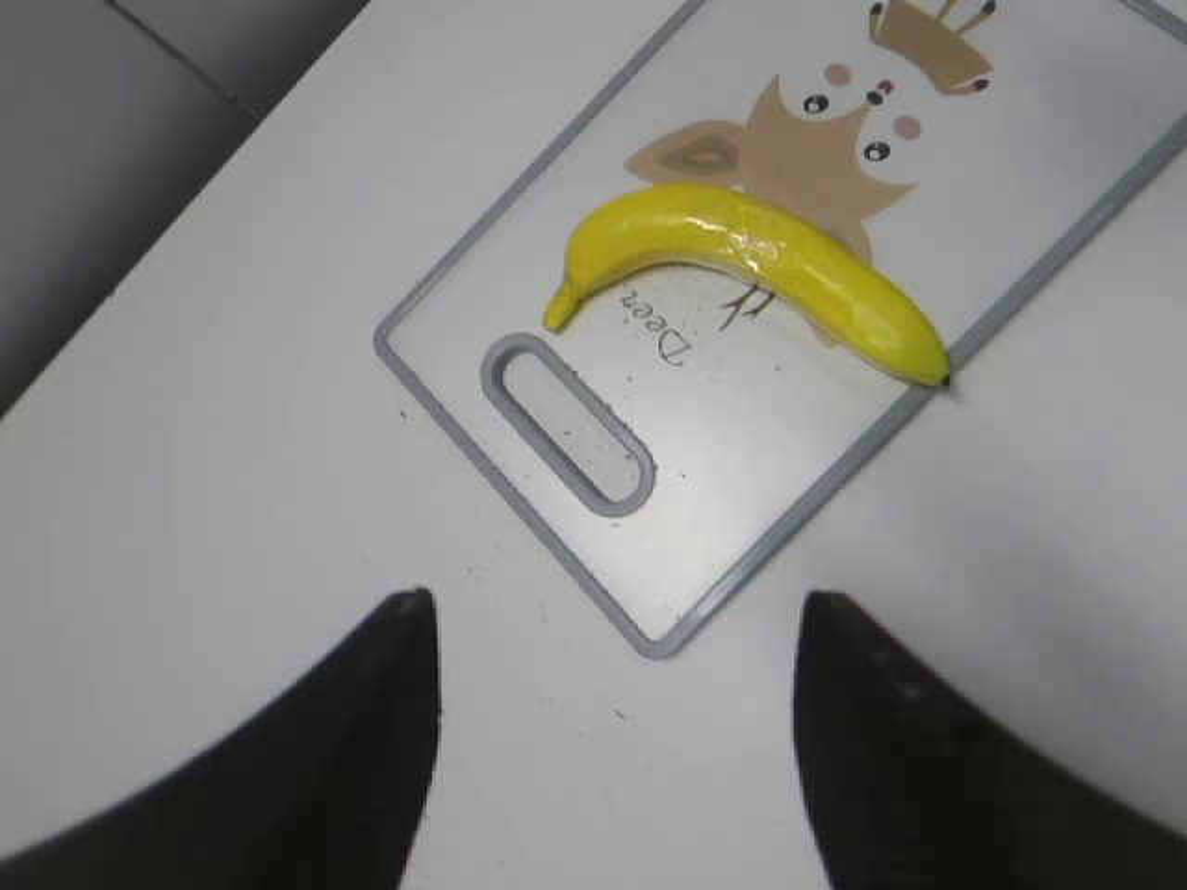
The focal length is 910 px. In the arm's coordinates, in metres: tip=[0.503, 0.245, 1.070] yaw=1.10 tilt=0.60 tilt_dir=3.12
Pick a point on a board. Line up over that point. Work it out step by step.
Board: pixel (612, 559)
Spot straight below the gripper: (793, 595)
Error right in the image ≈ -0.080 m
Error up in the image ≈ 0.016 m
Image right, in the arm's axes = (cos(yaw), sin(yaw)) = (cos(1.10), sin(1.10)) = (0.454, 0.891)
Image up, in the arm's axes = (-sin(yaw), cos(yaw)) = (-0.891, 0.454)
Move = error right × image right + error up × image up = -0.080 × (0.454, 0.891) + 0.016 × (-0.891, 0.454) = (-0.051, -0.064) m
New position = tip + move = (0.503, 0.245) + (-0.051, -0.064) = (0.452, 0.181) m
Distance to move = √((-0.051)² + (-0.064)²) = 0.082 m
Lined up before moving (within 0.02 m)? 0.082 ≥ 0.02, so no
